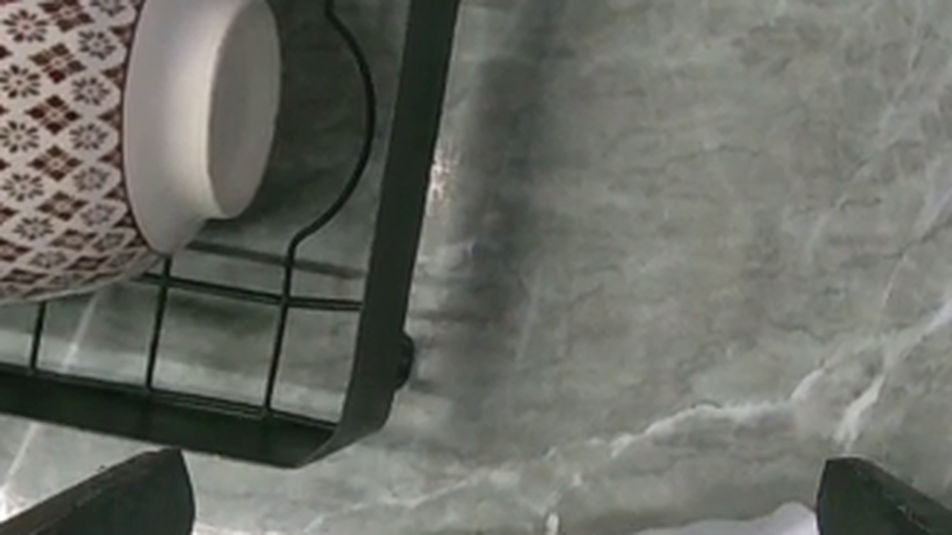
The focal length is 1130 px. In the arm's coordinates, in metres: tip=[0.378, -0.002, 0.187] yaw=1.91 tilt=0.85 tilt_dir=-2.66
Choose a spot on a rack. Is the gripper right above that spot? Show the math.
Rack: at (263, 346)
Where the gripper would land: (624, 386)
Gap right in the image ≈ -0.106 m
Gap up in the image ≈ 0.011 m
Image right, in the arm's axes = (cos(yaw), sin(yaw)) = (cos(1.91), sin(1.91)) = (-0.333, 0.943)
Image up, in the arm's axes = (-sin(yaw), cos(yaw)) = (-0.943, -0.333)
Move = gap right * image right + gap up * image up = -0.106 * (-0.333, 0.943) + 0.011 * (-0.943, -0.333) = (0.025, -0.104) m
Goal = tip + move = (0.378, -0.002) + (0.025, -0.104) = (0.403, -0.106) m
Distance to move = sqrt(0.025^2 + (-0.104)^2) = 0.107 m
Lined up (within 0.02 m)? 0.107 >= 0.02, so no
